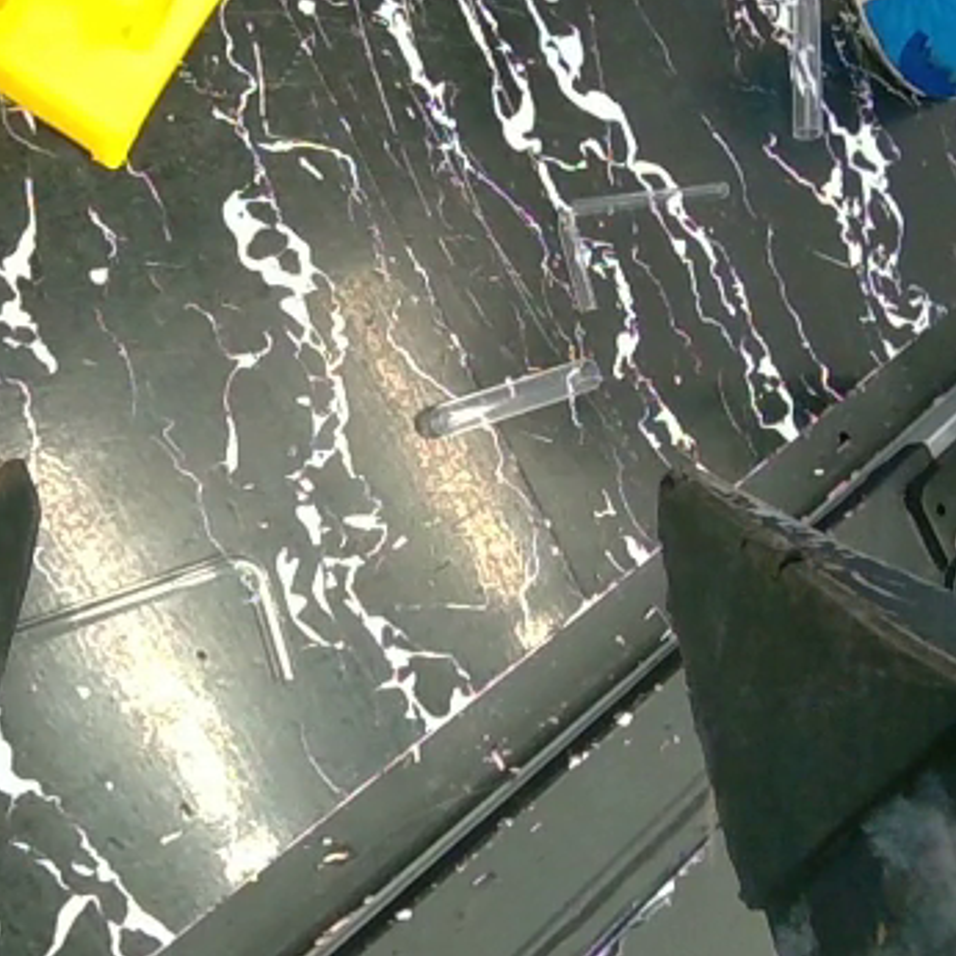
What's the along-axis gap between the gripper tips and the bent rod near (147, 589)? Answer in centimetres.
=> I'd say 8.3 cm.
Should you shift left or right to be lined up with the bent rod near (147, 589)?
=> Left, no doubt.
